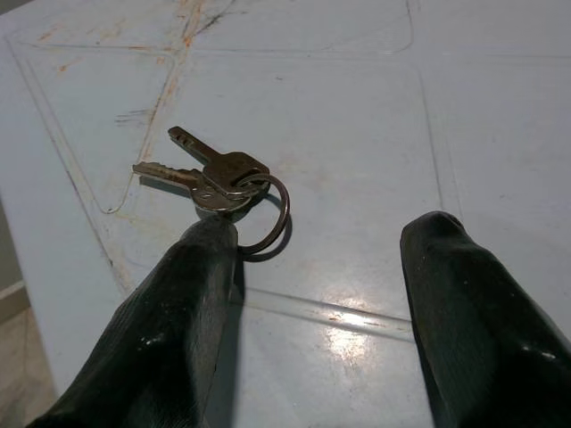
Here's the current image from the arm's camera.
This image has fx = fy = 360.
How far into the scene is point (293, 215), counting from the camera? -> 0.117 m
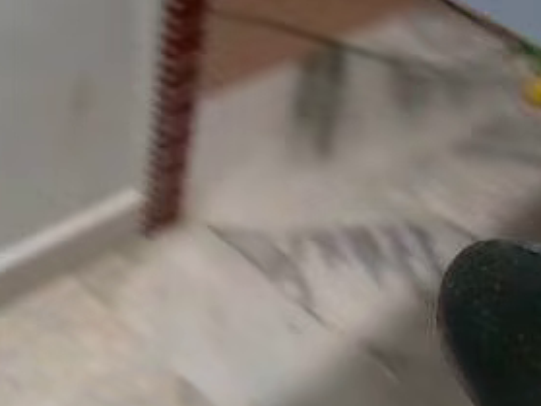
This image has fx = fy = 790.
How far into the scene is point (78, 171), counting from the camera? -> 0.922 m
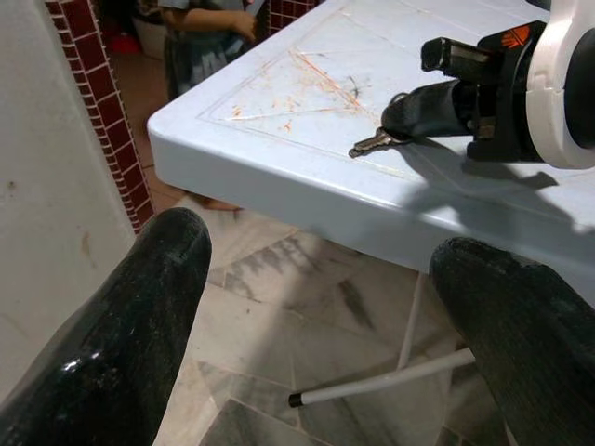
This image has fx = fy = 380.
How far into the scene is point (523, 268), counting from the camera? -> 0.075 m
